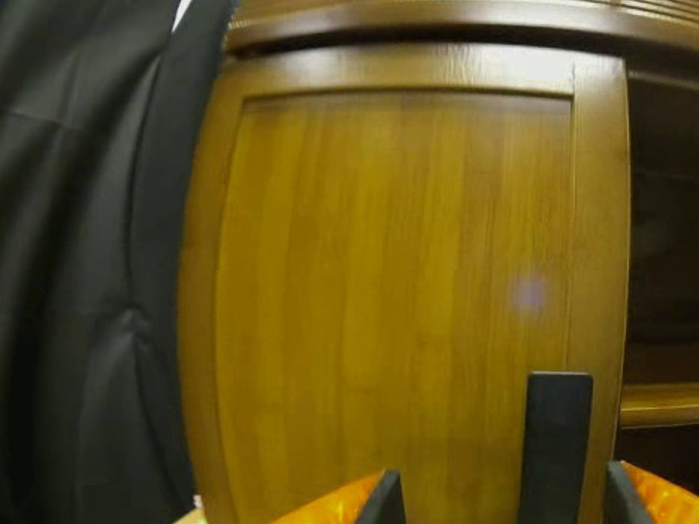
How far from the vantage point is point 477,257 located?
0.796 feet

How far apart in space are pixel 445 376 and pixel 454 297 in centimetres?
4.9

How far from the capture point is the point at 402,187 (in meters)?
0.254

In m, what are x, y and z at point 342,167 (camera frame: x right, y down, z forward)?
(-0.006, -0.059, 0.265)

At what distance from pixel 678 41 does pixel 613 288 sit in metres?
0.179

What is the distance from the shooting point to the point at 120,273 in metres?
1.107

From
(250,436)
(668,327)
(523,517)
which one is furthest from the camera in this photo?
(668,327)

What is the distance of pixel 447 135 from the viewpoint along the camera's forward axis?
24.8cm

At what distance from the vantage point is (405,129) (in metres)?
0.255

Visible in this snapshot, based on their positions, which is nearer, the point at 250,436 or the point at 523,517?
the point at 523,517

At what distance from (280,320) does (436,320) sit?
9.1 centimetres

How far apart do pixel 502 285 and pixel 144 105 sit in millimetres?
1226

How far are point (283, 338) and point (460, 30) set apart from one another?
8.91 inches

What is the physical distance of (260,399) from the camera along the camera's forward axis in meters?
0.278

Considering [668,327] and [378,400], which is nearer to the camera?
[378,400]

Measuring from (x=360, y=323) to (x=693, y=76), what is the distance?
10.48 inches

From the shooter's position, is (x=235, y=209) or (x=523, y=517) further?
(x=235, y=209)

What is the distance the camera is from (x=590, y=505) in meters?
0.215

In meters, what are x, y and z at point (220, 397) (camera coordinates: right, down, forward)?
(-0.087, 0.095, 0.287)

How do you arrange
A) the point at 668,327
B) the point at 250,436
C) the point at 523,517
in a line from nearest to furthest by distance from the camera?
the point at 523,517 < the point at 250,436 < the point at 668,327

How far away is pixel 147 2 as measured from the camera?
3.579ft

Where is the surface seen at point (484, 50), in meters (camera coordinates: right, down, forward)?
(0.069, -0.139, 0.241)

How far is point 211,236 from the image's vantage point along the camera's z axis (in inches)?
11.48
